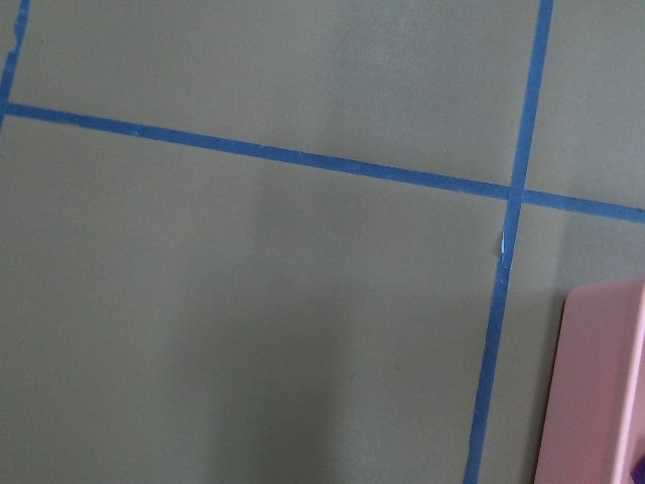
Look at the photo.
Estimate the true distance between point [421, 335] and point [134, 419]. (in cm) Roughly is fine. 21 centimetres
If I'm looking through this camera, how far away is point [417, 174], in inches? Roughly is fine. 13 inches
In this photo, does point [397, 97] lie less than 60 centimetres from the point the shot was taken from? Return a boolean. True
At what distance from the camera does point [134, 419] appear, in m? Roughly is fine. 0.33 metres
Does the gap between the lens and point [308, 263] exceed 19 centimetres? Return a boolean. True
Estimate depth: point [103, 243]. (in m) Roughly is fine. 0.35 metres
